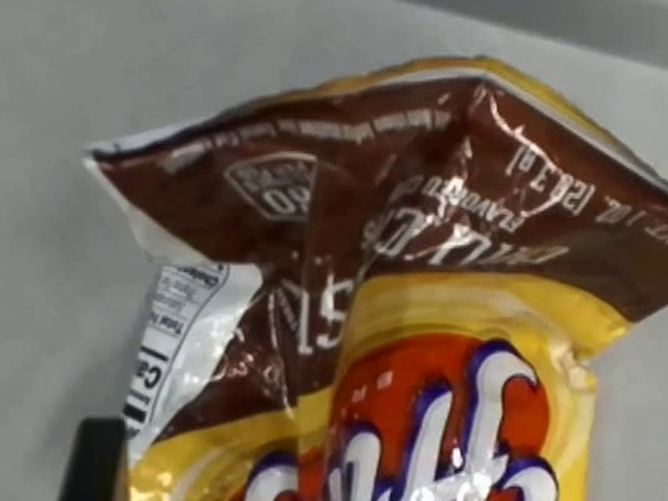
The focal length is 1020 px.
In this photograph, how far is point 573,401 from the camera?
0.220m

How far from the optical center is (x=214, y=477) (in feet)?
0.620

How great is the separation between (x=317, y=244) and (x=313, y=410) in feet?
0.099

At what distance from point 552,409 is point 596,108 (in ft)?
0.217

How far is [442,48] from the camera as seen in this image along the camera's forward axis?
0.225 metres

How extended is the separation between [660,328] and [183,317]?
108mm

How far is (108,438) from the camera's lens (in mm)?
142

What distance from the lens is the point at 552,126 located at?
0.574ft

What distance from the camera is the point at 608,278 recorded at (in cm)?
19.7

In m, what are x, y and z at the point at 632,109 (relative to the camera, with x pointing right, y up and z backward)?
(0.064, 0.030, -0.233)

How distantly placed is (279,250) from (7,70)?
0.237 feet

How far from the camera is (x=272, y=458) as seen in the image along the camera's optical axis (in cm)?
19.2

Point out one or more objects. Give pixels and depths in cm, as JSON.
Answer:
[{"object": "snack bag", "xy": [410, 433], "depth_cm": 20.5}]

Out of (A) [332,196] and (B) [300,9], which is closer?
(A) [332,196]

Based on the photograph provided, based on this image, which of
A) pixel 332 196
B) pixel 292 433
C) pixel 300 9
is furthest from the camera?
pixel 300 9

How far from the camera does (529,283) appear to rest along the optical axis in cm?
20.2

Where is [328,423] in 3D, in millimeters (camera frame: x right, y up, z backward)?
(-1, -30, -177)
